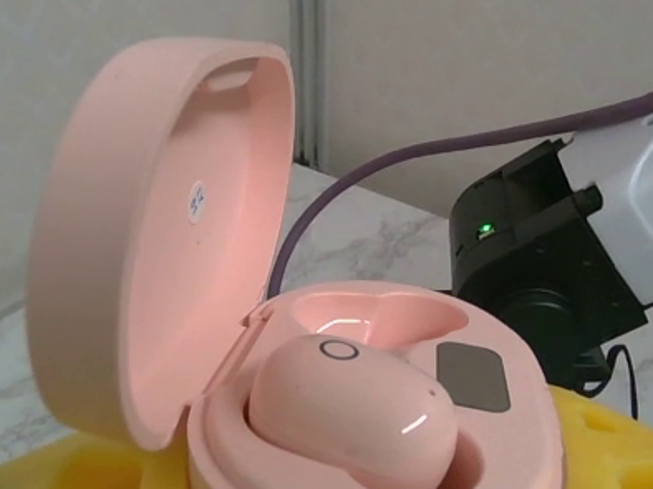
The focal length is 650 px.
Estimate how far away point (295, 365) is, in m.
0.063
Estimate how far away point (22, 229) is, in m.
0.625
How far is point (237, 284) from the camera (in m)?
0.095
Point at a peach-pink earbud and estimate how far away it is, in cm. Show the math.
Pixel: (340, 403)
Opposite edges: (262, 366), (453, 455)
Span in the image = √((453 - 262)² + (455 - 366)²) = 211 px
Physical span ≈ 2.0 cm
Distance from the camera = focal length · physical span / span in the image = 650 · 2.0 / 211 = 6.2 cm
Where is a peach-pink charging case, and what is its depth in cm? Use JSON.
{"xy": [153, 329], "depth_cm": 7.1}
